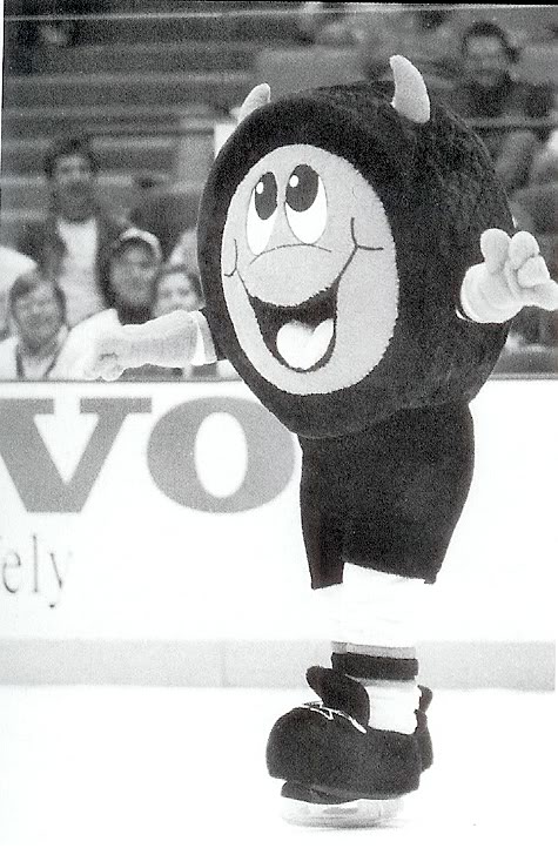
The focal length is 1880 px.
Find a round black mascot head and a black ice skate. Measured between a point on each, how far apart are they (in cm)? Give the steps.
Round black mascot head: at (350, 254), depth ≈ 459.2 cm
Black ice skate: at (344, 756), depth ≈ 455.8 cm
Offset across the image ≈ 122.1 cm
Depth offset = 459.2 - 455.8 = 3.4 cm
Straight-line distance = √(offset across the image² + depth offset²) = √(122.1² + 3.4²) = 122.1 cm
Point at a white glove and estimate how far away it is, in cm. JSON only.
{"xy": [141, 345], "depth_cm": 497.8}
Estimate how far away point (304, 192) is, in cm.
464.2
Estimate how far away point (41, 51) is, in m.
5.695
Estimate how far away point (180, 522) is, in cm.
619.3
